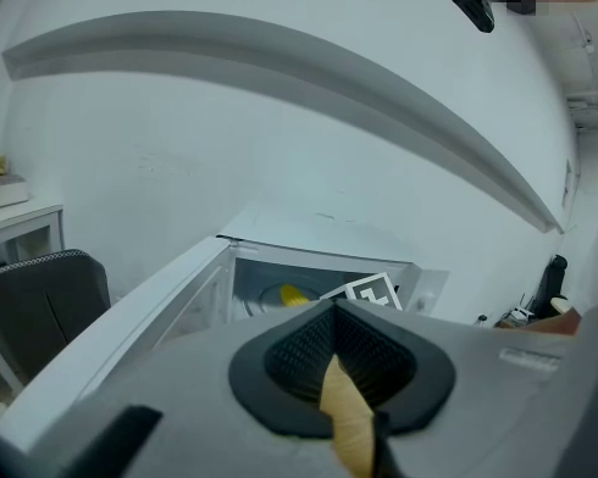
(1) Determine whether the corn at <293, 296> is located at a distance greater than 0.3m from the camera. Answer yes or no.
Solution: yes
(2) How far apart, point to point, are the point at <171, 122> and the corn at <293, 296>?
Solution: 0.680m
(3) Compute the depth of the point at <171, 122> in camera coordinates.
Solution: 0.504m
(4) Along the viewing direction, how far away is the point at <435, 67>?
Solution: 0.354m
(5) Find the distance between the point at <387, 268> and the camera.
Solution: 0.330m
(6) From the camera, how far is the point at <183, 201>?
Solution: 0.594m
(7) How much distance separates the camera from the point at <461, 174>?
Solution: 0.663m
